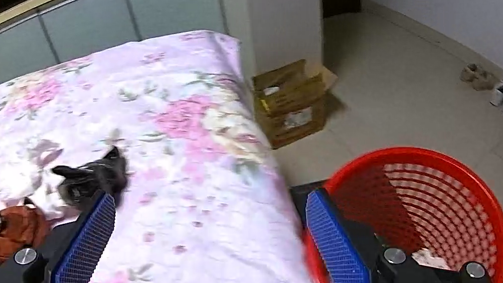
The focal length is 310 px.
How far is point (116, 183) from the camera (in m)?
0.287
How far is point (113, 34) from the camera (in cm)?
120.4
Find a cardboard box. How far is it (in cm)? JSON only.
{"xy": [290, 95], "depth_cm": 111.7}
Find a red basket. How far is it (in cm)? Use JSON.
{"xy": [418, 199], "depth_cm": 28.8}
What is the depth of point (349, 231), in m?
0.082
